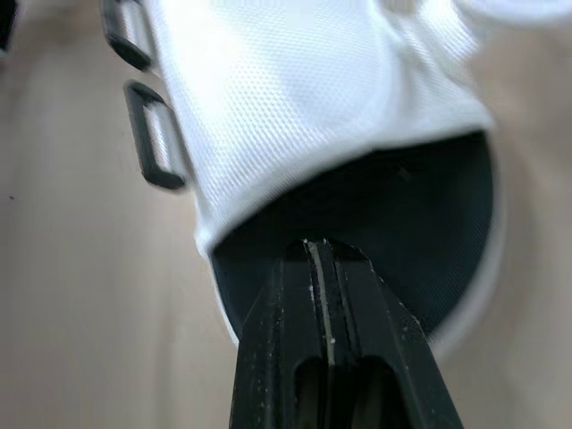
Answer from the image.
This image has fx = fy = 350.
In this image, which is closer: the spot at (317, 79) or the spot at (517, 119)?
the spot at (317, 79)
How far from the camera would you say the spot at (492, 231) is?
97 mm
dist the spot at (517, 119) to the spot at (519, 104)?
7 mm
270 mm: is the spot at (519, 104) farther than that from the camera?
no
Guess how far the spot at (312, 72) is from the lens.
87 mm
distance from camera to the spot at (165, 334)?
105 mm
In this picture, how far from the camera is the spot at (529, 231)?
102 mm
